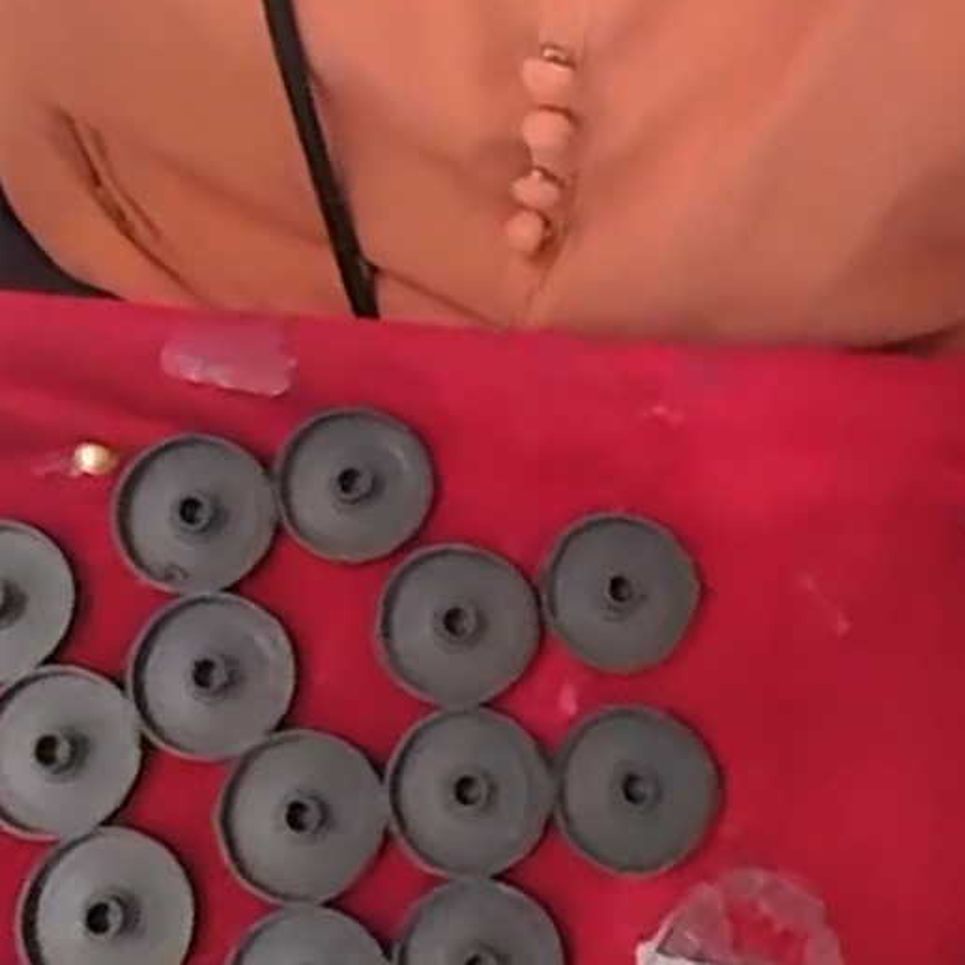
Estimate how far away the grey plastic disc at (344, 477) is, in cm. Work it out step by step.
Edge pixels: (275, 485), (434, 485)
True size ≈ 3.4 cm
Size in pixels = 434 - 275 = 159 px
Focal length ≈ 1470 px
Depth = focal length · true size / size in pixels = 1470 · 3.4 / 159 = 31.4 cm
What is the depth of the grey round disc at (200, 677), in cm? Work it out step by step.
Edge pixels: (125, 674), (296, 674)
True size ≈ 3.5 cm
Size in pixels = 296 - 125 = 171 px
Depth = focal length · true size / size in pixels = 1470 · 3.5 / 171 = 30.1 cm
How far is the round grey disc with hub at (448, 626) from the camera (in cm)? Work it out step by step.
Edge pixels: (377, 626), (541, 626)
True size ≈ 3.5 cm
Size in pixels = 541 - 377 = 164 px
Depth = focal length · true size / size in pixels = 1470 · 3.5 / 164 = 31.4 cm
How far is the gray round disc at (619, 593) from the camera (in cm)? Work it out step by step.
Edge pixels: (539, 591), (701, 591)
True size ≈ 3.5 cm
Size in pixels = 701 - 539 = 162 px
Depth = focal length · true size / size in pixels = 1470 · 3.5 / 162 = 31.8 cm
